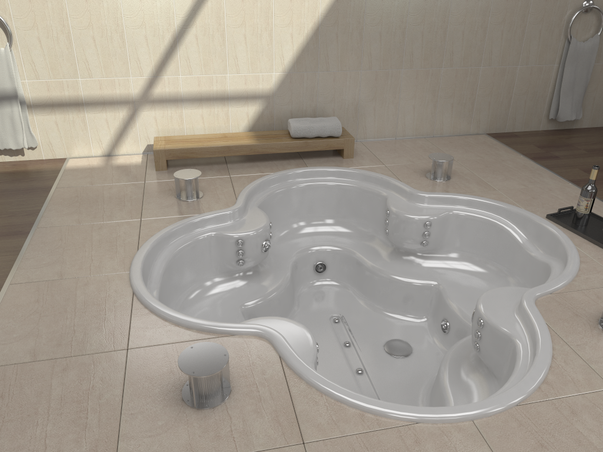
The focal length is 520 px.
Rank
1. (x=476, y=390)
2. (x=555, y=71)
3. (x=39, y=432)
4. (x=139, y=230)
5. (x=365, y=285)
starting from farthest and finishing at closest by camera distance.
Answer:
(x=555, y=71) → (x=365, y=285) → (x=139, y=230) → (x=476, y=390) → (x=39, y=432)

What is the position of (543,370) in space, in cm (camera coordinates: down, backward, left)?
(47, -168, -78)

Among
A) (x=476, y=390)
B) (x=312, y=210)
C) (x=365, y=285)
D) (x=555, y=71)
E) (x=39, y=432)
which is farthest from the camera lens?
(x=555, y=71)

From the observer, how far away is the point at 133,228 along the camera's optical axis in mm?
2556

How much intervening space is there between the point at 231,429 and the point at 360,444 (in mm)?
365

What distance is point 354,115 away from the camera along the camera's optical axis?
3715 mm

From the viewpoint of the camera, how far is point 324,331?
288 centimetres

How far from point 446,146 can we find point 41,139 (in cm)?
271

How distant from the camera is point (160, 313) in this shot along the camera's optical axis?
1.93 m

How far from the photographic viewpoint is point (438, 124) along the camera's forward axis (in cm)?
390

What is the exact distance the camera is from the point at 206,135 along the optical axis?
11.3 feet

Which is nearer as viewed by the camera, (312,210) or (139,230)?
(139,230)

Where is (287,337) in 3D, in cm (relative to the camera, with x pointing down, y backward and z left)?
(41, -192, 5)

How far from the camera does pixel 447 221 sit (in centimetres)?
291

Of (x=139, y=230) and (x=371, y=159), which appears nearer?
(x=139, y=230)

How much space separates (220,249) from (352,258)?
0.89m

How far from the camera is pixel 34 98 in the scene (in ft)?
10.5

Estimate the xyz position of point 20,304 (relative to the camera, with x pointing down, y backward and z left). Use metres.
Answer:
(0.30, -1.99, 1.07)

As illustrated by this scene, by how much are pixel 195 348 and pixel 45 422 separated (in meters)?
0.46

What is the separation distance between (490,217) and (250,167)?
1.46 meters

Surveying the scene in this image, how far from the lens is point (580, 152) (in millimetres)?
3656

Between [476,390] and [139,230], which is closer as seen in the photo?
[476,390]

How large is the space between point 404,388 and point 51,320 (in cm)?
159
